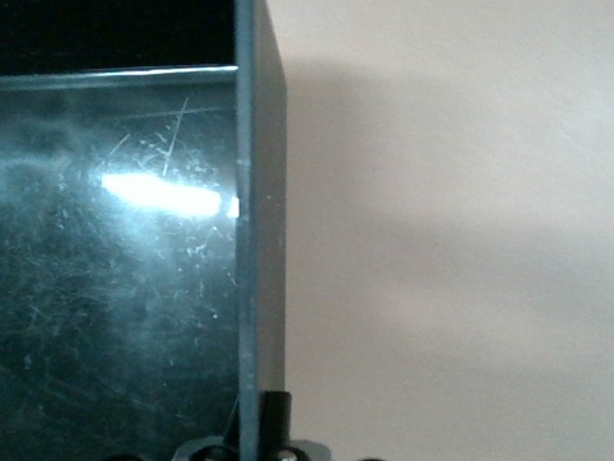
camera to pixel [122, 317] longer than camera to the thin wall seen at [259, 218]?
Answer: Yes
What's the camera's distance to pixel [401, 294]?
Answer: 24.3 cm
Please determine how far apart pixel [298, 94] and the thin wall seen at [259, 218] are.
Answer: 13.0 cm
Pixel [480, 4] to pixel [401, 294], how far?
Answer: 13.7 cm
